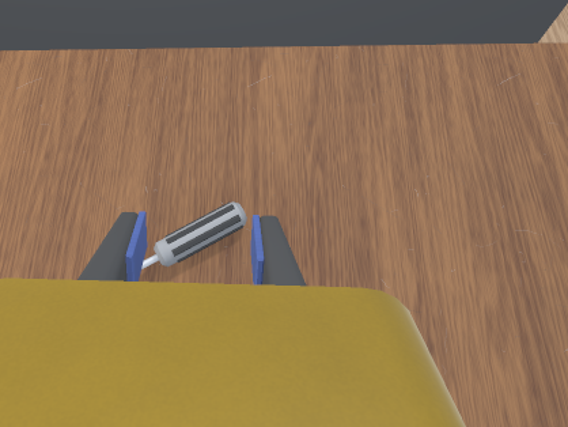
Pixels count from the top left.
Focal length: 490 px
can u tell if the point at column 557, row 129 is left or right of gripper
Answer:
Right.
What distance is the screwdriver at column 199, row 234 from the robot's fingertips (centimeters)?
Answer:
15.3 cm.
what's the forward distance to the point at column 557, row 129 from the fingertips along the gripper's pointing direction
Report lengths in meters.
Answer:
0.193 m.
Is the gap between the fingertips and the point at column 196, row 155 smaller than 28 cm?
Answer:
Yes.
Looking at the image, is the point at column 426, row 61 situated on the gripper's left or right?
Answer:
Right.
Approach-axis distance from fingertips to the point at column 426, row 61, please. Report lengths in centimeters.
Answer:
24.8 cm.
